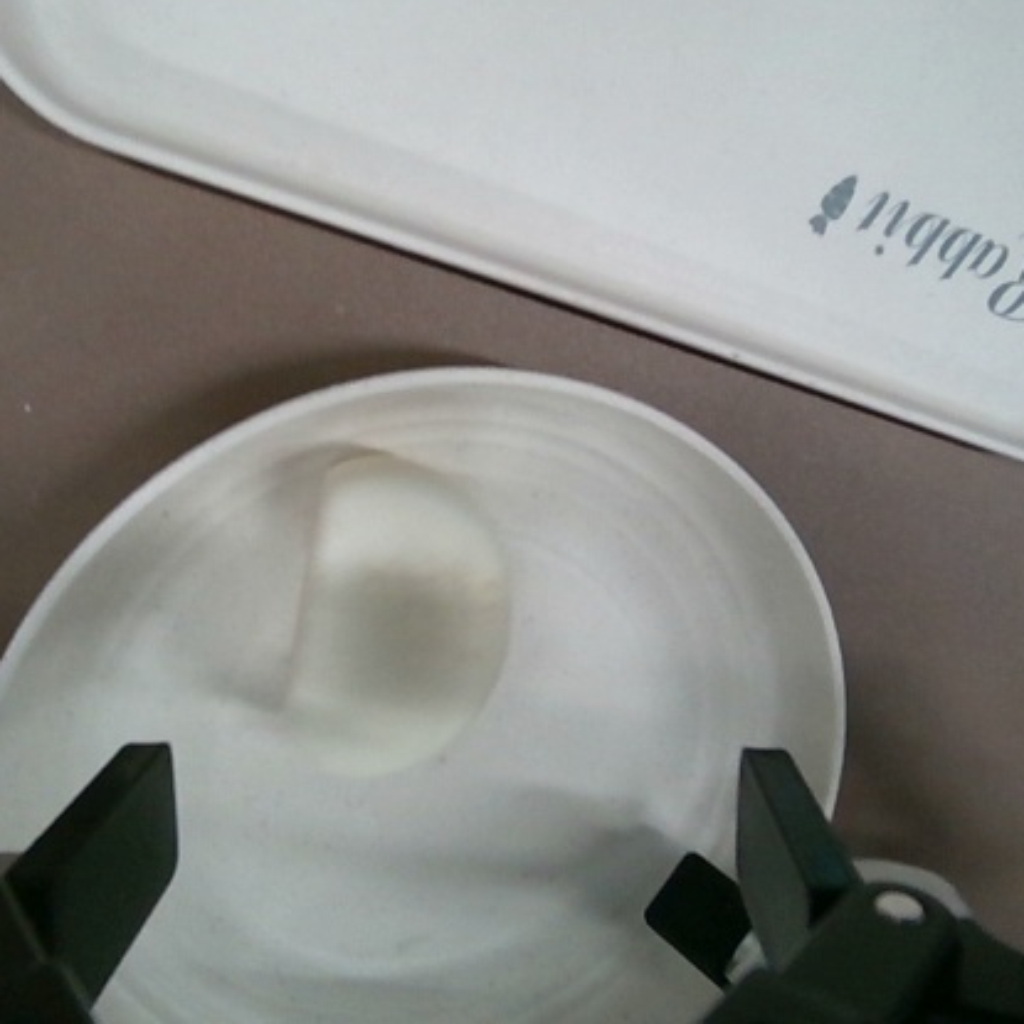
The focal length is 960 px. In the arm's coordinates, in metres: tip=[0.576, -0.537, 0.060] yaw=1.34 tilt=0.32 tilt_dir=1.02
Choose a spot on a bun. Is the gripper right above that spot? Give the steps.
Bun: pixel (391, 610)
Spot straight below the gripper: (395, 673)
Gap right in the picture ≈ -0.001 m
Gap up in the picture ≈ 0.015 m
Picture right, in the arm's axes = (cos(yaw), sin(yaw)) = (cos(1.34), sin(1.34)) = (0.229, 0.973)
Picture up, in the arm's axes = (-sin(yaw), cos(yaw)) = (-0.973, 0.229)
Move = gap right × picture right + gap up × picture up = -0.001 × (0.229, 0.973) + 0.015 × (-0.973, 0.229) = (-0.015, 0.002) m
Target = tip + move = (0.576, -0.537) + (-0.015, 0.002) = (0.561, -0.535) m
Distance to move = √((-0.015)² + 0.002²) = 0.015 m
Lined up (within 0.02 m)? 0.015 < 0.02, so yes
